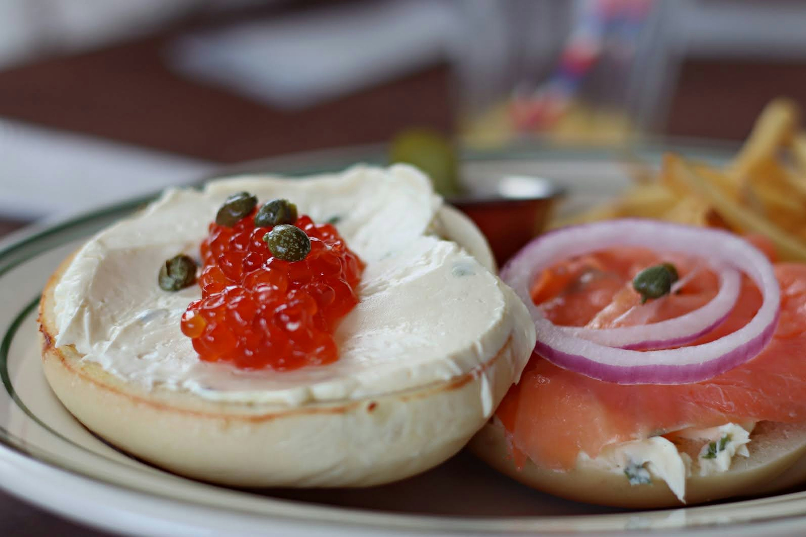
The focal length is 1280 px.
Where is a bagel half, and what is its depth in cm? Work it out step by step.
Position in the image: (288, 429)
Edges: (83, 421), (502, 397)
Size in pixels = sqrt((502 - 83)^2 + (421 - 397)^2) = 420 px
Physical size ≈ 8.5 cm
Distance = focal length * physical size / size in pixels = 1280 * 8.5 / 420 = 25.9 cm
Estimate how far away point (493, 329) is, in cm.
26.8
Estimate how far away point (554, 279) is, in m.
0.326
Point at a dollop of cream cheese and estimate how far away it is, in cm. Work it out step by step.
Position in the image: (374, 339)
Edges: (55, 294), (513, 294)
Size in pixels = 513 - 55 = 458 px
Physical size ≈ 10.1 cm
Distance = focal length * physical size / size in pixels = 1280 * 10.1 / 458 = 28.2 cm
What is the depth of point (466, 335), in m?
0.266
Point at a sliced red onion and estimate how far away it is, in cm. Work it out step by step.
Position in the image: (658, 359)
Edges: (501, 277), (777, 315)
Size in pixels = sqrt((777 - 501)^2 + (315 - 277)^2) = 279 px
Physical size ≈ 6.6 cm
Distance = focal length * physical size / size in pixels = 1280 * 6.6 / 279 = 30.3 cm
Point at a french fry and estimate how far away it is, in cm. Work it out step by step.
Position in the image: (766, 137)
Edges: (733, 179), (793, 101)
Size in pixels = sqrt((793 - 733)^2 + (179 - 101)^2) = 98 px
Physical size ≈ 3.3 cm
Distance = focal length * physical size / size in pixels = 1280 * 3.3 / 98 = 43.1 cm
